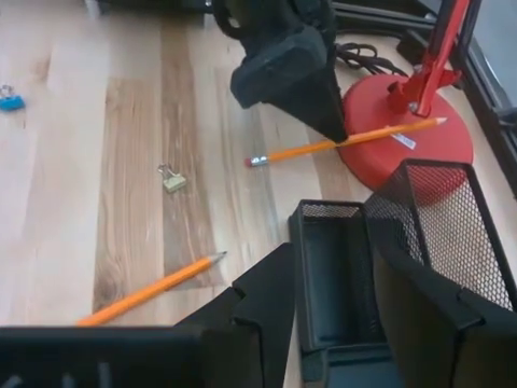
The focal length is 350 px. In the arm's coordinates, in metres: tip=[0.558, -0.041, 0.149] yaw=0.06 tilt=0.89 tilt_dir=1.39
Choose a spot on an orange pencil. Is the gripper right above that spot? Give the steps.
Orange pencil: at (205, 263)
Going straight down, the gripper lands at: (252, 327)
Error right in the image: about -0.038 m
Error up in the image: about 0.041 m
Image right, in the arm's axes = (cos(yaw), sin(yaw)) = (cos(0.06), sin(0.06)) = (0.998, 0.060)
Image up, in the arm's axes = (-sin(yaw), cos(yaw)) = (-0.060, 0.998)
Move = error right * image right + error up * image up = -0.038 * (0.998, 0.060) + 0.041 * (-0.060, 0.998) = (-0.040, 0.039) m
Target = tip + move = (0.558, -0.041) + (-0.040, 0.039) = (0.518, -0.002) m
Length of the move = sqrt((-0.040)^2 + 0.039^2) = 0.056 m
Lined up (within 0.02 m)? 0.056 >= 0.02, so no
